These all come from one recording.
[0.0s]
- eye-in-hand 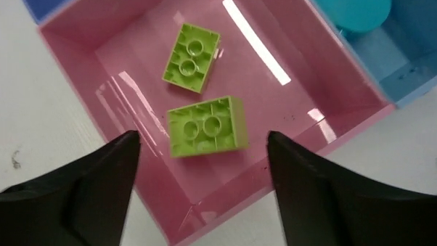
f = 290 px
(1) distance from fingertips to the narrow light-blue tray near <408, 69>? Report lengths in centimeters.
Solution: About 15.9 centimetres from the narrow light-blue tray near <408, 69>.
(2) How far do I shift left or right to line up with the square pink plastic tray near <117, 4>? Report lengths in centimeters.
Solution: 6.2 centimetres to the left to line up with the square pink plastic tray near <117, 4>.
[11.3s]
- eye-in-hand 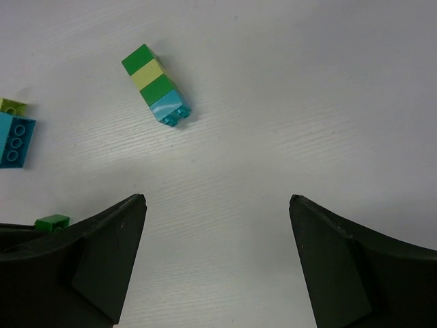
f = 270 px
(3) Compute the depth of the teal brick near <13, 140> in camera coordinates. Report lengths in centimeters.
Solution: Roughly 31.3 centimetres from the viewpoint.
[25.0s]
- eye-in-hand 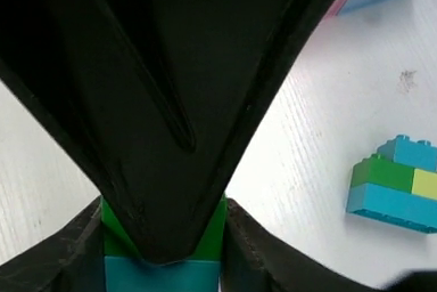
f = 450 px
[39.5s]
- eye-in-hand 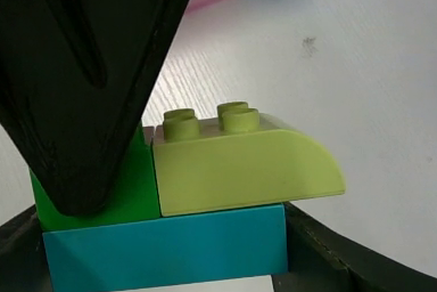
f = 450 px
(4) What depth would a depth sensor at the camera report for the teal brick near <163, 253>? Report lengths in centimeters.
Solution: It's about 11.7 centimetres away.
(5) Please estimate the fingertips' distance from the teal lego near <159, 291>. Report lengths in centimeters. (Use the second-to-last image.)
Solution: That's about 3.2 centimetres.
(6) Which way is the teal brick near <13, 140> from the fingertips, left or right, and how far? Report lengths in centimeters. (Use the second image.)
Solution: I'd say 23.9 centimetres to the left.
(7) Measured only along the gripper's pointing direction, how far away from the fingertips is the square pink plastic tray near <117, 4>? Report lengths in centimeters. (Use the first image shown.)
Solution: The square pink plastic tray near <117, 4>: 10.6 centimetres.
